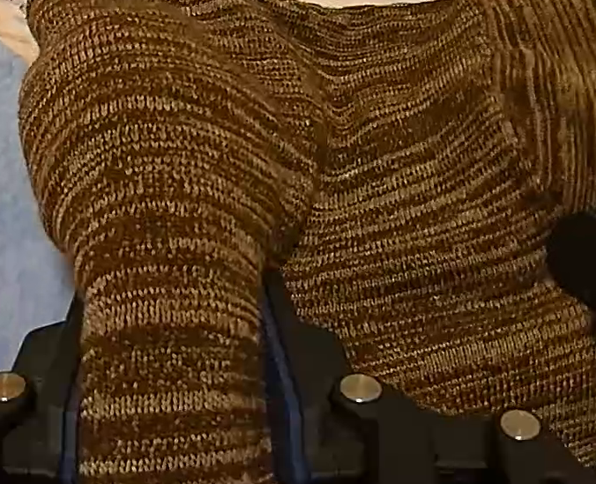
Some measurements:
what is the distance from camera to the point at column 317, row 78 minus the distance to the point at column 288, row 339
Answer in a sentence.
From the viewpoint, the point at column 317, row 78 is farther than the point at column 288, row 339 by approximately 59 mm.
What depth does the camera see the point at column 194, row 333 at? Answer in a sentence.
In this image, the depth of the point at column 194, row 333 is roughly 82 mm.
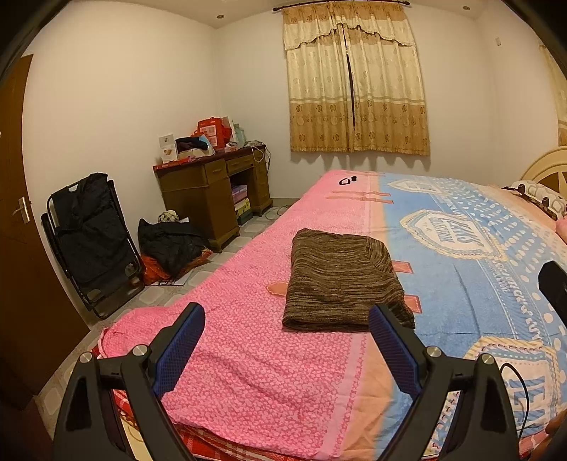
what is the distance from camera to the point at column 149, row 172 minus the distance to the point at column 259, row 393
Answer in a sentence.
From the viewpoint, the point at column 149, row 172 is farther than the point at column 259, row 393 by approximately 1347 mm.
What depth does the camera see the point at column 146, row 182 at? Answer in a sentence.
In this image, the depth of the point at column 146, row 182 is roughly 1556 mm.
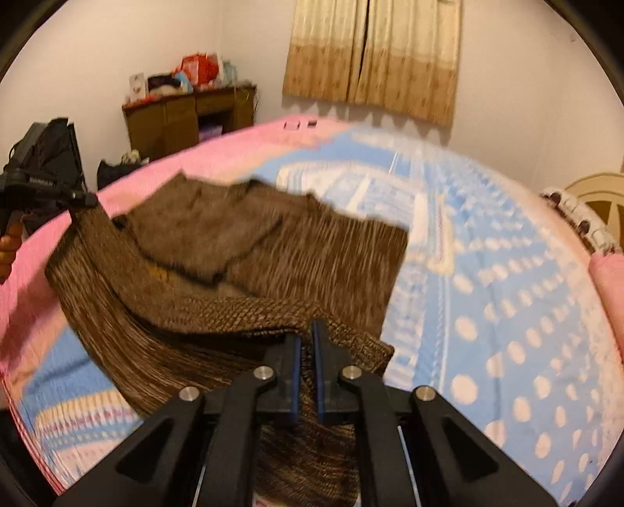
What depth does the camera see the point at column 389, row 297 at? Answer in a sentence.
In this image, the depth of the point at column 389, row 297 is roughly 227 mm.
